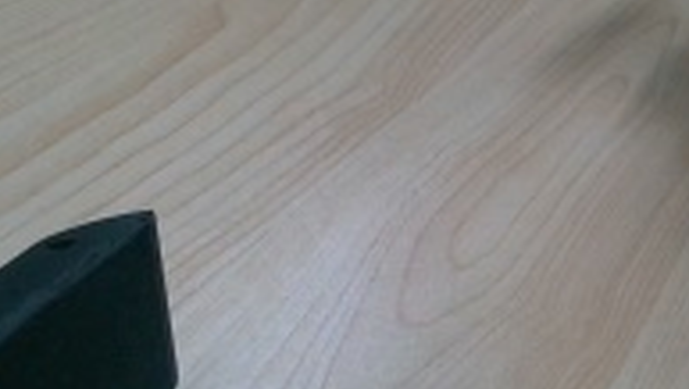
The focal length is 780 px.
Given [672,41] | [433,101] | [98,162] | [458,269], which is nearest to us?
[458,269]

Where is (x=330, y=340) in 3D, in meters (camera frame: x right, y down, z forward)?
(-0.003, 0.032, 0.174)

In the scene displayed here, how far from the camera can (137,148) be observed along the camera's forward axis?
0.722ft

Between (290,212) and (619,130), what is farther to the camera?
(619,130)

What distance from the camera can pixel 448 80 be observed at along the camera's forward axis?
0.804 feet

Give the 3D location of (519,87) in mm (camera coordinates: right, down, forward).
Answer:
(56, -34, 242)

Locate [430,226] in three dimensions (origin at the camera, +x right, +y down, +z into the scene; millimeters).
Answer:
(22, 8, 199)

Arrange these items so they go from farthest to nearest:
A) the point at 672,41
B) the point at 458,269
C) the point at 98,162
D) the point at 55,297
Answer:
the point at 672,41 → the point at 98,162 → the point at 458,269 → the point at 55,297

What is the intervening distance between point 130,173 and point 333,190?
0.173 ft

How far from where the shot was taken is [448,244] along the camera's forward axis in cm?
19.4

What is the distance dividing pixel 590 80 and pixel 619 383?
117 mm

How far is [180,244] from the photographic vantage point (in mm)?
195

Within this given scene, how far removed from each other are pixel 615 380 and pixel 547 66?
4.78 inches

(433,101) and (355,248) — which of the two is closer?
(355,248)

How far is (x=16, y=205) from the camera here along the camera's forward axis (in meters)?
0.20

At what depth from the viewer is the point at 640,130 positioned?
8.96 inches

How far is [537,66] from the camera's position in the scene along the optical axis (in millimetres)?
251

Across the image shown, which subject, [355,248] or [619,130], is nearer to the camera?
[355,248]

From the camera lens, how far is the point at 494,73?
0.25 metres

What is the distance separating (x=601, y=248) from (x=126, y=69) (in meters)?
0.15

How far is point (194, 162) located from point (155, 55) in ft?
0.17

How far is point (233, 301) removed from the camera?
0.597 feet

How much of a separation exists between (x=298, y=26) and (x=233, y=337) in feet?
0.41
